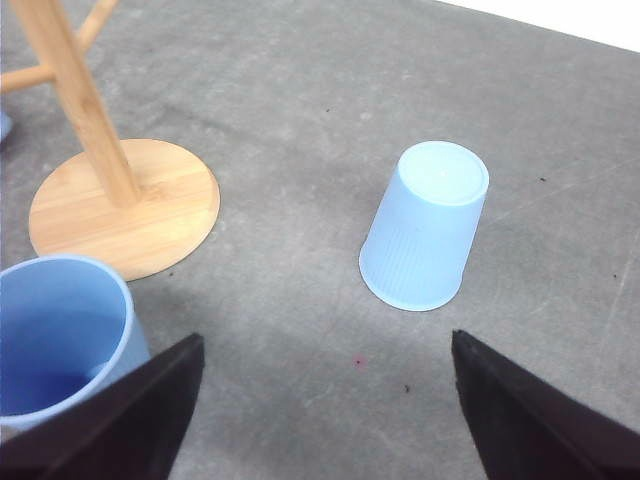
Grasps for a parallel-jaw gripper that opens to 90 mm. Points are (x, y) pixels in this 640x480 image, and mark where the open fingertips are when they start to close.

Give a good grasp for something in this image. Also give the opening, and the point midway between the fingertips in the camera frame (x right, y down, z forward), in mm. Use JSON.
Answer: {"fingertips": [[369, 194], [490, 234]], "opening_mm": 83, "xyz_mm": [66, -17, 300]}

